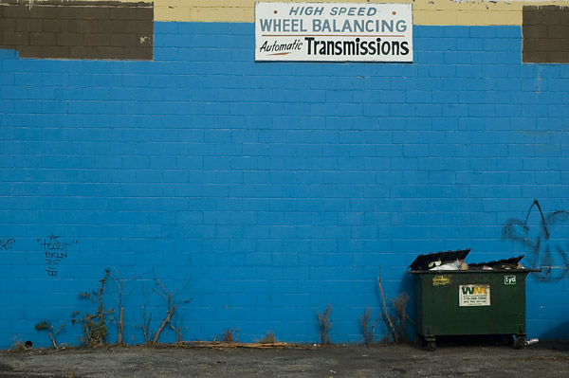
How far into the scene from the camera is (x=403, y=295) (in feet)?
35.4

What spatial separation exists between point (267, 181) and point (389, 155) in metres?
1.93

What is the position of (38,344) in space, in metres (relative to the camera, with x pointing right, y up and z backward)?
(-3.70, -2.34, -10.57)

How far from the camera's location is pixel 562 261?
431 inches

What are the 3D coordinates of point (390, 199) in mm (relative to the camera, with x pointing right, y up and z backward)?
(1637, -161, -10891)

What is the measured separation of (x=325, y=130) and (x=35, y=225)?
15.3 feet

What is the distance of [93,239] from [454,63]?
20.4 feet

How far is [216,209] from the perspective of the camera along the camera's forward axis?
10773mm

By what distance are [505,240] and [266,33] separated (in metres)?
4.92

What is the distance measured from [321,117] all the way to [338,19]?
61.1 inches

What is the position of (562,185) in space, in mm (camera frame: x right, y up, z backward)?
(4345, 59, -10984)

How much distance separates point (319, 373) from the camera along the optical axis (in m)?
8.77

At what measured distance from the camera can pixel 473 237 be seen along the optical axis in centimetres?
1091

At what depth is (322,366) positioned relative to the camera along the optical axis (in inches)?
364

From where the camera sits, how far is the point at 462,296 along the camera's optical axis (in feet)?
33.1

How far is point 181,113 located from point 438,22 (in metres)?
4.28

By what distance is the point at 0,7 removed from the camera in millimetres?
10883

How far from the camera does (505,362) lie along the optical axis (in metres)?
9.34
